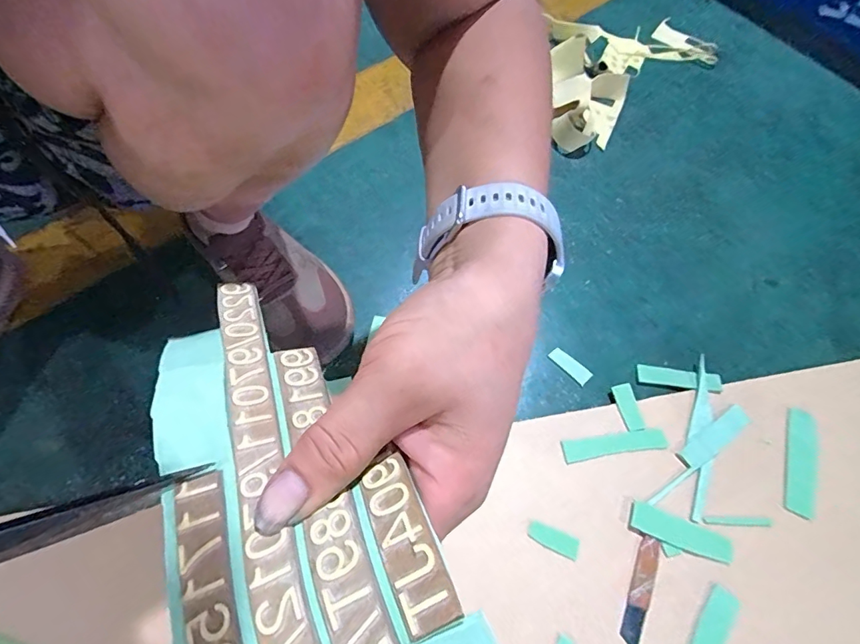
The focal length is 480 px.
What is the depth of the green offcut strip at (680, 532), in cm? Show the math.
Edge pixels: (630, 513), (733, 556)
Physical size ≈ 10.4 cm
Size in the image = sqrt((733 - 630)^2 + (556 - 513)^2) = 112 px
Depth = focal length * physical size / size in the image = 480 * 10.4 / 112 = 44.6 cm
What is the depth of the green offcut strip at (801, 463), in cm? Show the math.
Edge pixels: (804, 410), (799, 517)
Physical size ≈ 10.8 cm
Size in the image = sqrt((804 - 799)^2 + (517 - 410)^2) = 107 px
Depth = focal length * physical size / size in the image = 480 * 10.8 / 107 = 48.4 cm
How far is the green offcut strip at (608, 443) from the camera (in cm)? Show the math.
Edge pixels: (563, 453), (664, 436)
Physical size ≈ 10.4 cm
Size in the image = sqrt((664 - 563)^2 + (453 - 436)^2) = 102 px
Depth = focal length * physical size / size in the image = 480 * 10.4 / 102 = 48.9 cm
